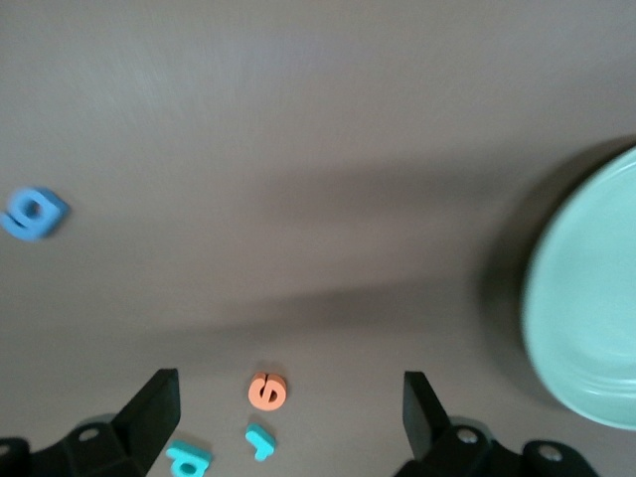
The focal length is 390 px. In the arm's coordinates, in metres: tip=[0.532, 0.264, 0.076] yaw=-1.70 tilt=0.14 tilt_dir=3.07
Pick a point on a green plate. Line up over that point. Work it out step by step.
Green plate: pixel (579, 293)
Where the gripper would land: (301, 298)
Gap right in the image: about 0.180 m
Gap up in the image: about 0.001 m
Image right, in the arm's axes = (cos(yaw), sin(yaw)) = (cos(-1.70), sin(-1.70)) = (-0.129, -0.992)
Image up, in the arm's axes = (-sin(yaw), cos(yaw)) = (0.992, -0.129)
Move = gap right * image right + gap up * image up = 0.180 * (-0.129, -0.992) + 0.001 * (0.992, -0.129) = (-0.022, -0.179) m
New position = tip + move = (0.532, 0.264) + (-0.022, -0.179) = (0.510, 0.085) m
Length of the move = sqrt((-0.022)^2 + (-0.179)^2) = 0.180 m
Lined up to begin with (within 0.02 m)? 0.180 >= 0.02, so no
